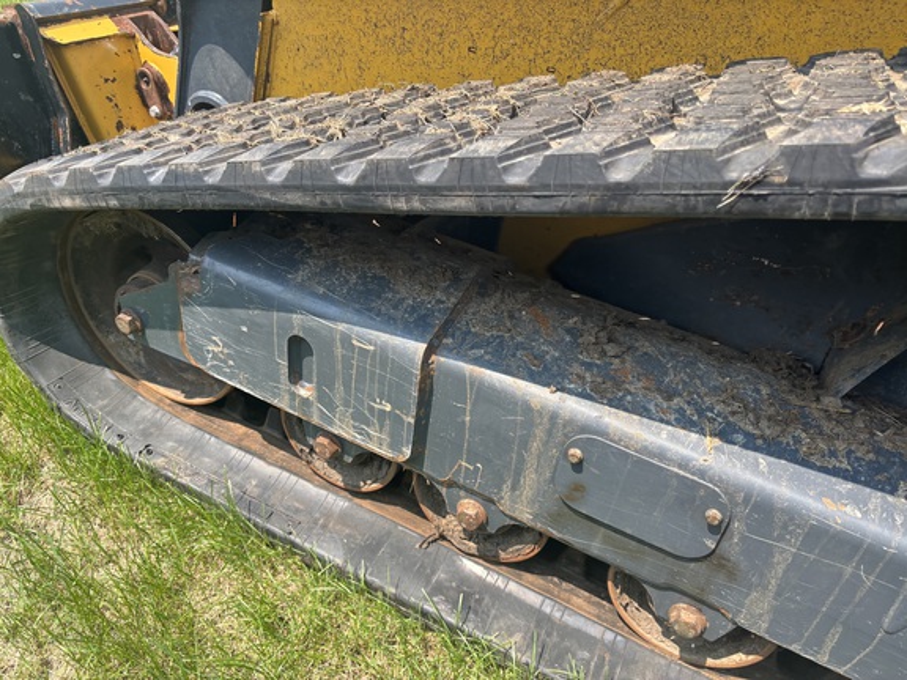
hey which is further back, the idler wheel or the track roller at (684, 625) Answer: idler wheel
What is the length of the idler wheel at its widest or tallest, whichever is longer? Measure in m. Leave out the unit. Answer: 0.35
Tell me the actual length of the track roller at (684, 625). Measure in m. Leave out the unit. Answer: 0.23
